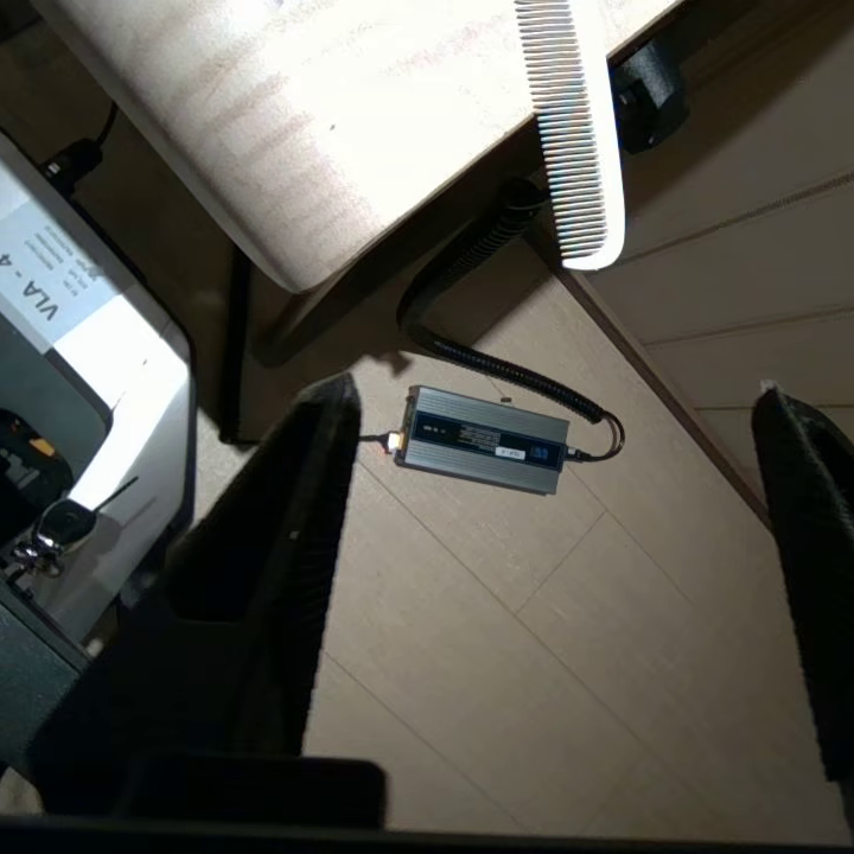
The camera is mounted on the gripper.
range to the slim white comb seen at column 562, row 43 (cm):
23.0
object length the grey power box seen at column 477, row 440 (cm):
22.6
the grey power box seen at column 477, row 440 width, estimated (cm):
10.6
